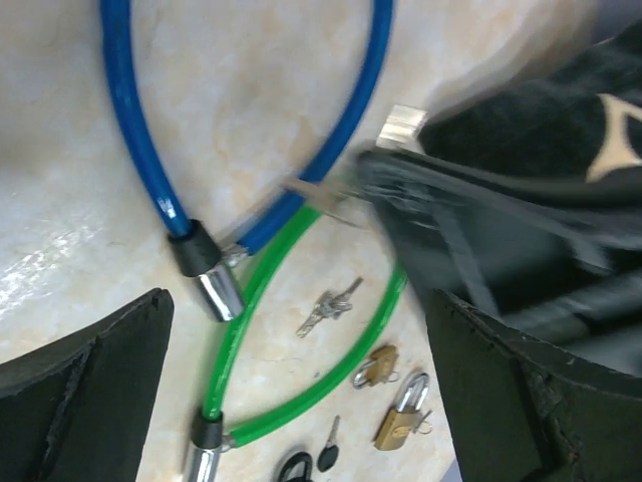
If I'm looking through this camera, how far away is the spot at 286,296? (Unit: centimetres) 30.6 centimetres
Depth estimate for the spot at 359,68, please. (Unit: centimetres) 27.8 centimetres
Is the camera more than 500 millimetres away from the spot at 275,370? no
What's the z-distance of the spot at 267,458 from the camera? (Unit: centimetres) 36.4 centimetres
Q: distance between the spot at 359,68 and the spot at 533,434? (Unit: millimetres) 245 millimetres
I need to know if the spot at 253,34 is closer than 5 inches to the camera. no
